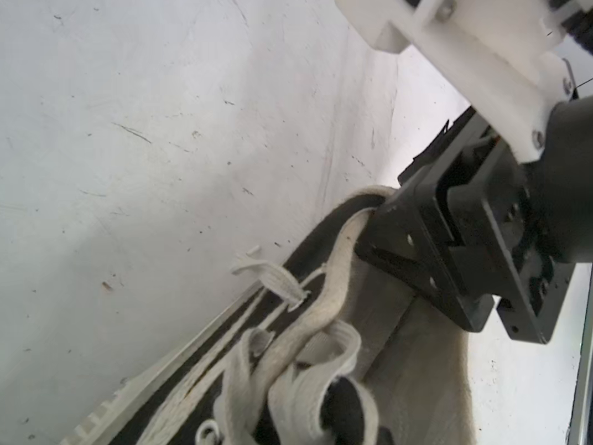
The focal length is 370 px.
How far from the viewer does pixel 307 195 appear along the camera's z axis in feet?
0.73

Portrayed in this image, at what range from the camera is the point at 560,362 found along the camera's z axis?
0.29 m

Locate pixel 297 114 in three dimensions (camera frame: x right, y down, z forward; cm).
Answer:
(0.3, -6.2, 23.4)

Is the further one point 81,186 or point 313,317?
point 81,186

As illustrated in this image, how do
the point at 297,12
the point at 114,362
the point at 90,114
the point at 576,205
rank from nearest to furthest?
the point at 576,205
the point at 114,362
the point at 90,114
the point at 297,12

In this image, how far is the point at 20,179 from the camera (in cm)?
16.9

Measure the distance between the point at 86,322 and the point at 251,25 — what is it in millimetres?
175

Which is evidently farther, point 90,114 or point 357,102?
point 357,102

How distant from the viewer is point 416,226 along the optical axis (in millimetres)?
125

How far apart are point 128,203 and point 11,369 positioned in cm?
7.1

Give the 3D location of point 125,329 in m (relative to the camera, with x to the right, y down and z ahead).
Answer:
(-0.070, 0.043, 0.170)

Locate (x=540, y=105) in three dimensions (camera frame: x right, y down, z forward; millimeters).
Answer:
(79, -36, 111)

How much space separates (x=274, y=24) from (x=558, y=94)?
0.18 meters

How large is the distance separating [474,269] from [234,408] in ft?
0.28

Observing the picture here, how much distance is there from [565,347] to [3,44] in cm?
42.1

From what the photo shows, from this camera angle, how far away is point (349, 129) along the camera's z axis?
24.9cm

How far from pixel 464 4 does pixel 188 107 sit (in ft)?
0.47

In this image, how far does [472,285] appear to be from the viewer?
0.403 feet

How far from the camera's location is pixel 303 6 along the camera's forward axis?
25.7 cm

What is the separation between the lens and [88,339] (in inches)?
6.47

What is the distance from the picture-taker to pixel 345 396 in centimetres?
8.4

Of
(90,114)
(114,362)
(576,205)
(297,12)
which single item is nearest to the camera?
(576,205)

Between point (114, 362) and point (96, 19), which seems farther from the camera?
point (96, 19)
